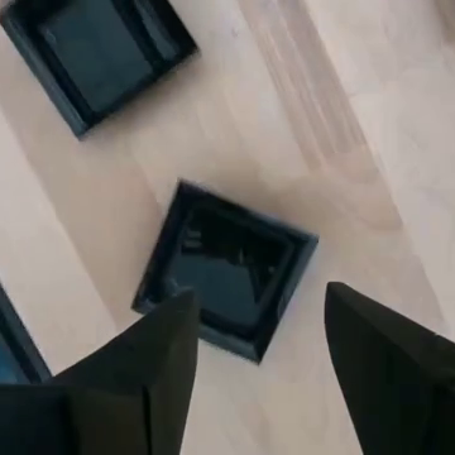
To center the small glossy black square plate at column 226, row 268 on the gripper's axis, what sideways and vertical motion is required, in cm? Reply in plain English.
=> To center the small glossy black square plate at column 226, row 268 on the tool axis, the gripper moves 0.7 cm to the left and 2.3 cm down.
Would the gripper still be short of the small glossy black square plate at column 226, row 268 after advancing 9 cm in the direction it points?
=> No
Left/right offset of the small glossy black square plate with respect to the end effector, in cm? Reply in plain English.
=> The arm's lateral step to align the jaws with the small glossy black square plate is 0.7 cm to the left.
